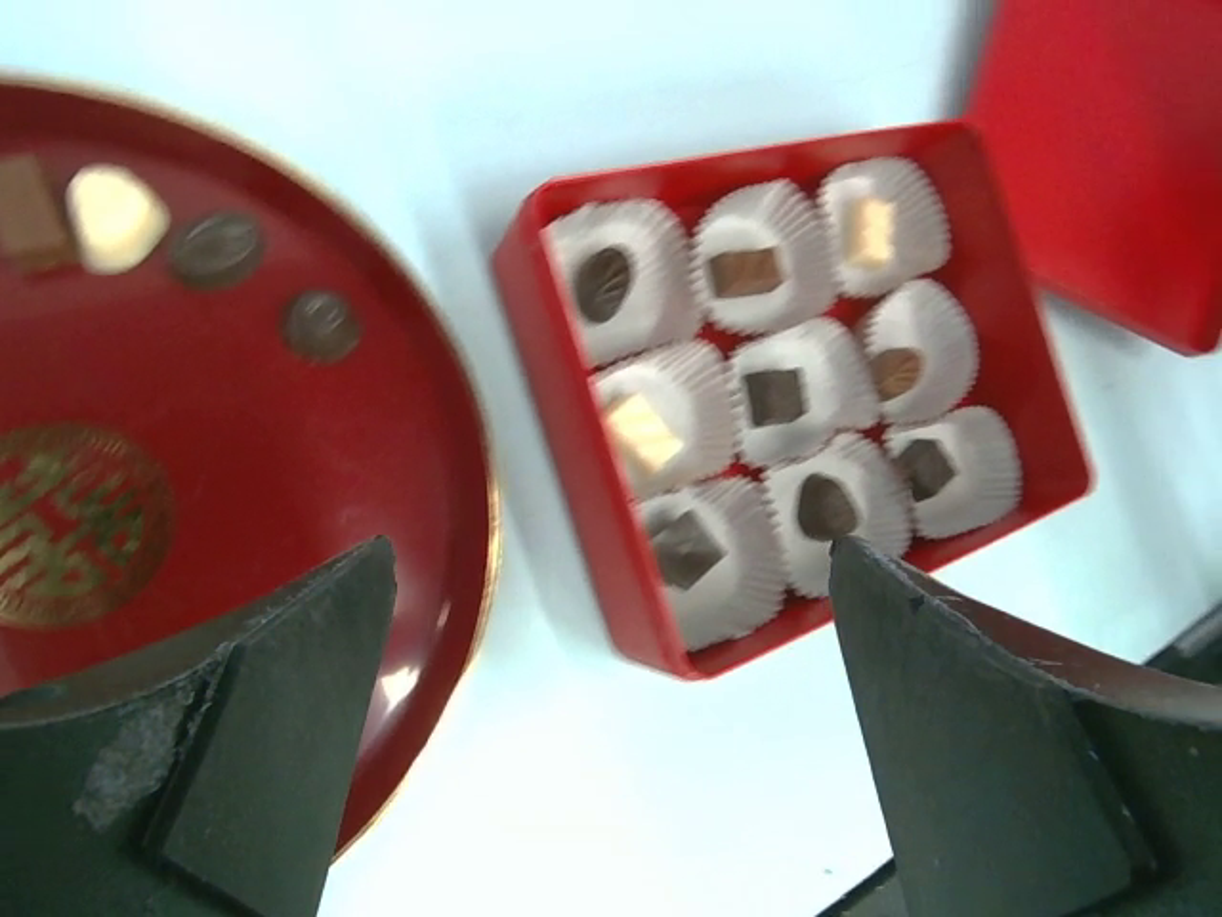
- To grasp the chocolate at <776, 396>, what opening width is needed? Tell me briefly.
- The breadth of the chocolate at <776, 396> is about 2.6 centimetres.
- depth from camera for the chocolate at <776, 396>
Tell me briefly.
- From the viewpoint of this photo, the chocolate at <776, 396> is 36.1 centimetres away.
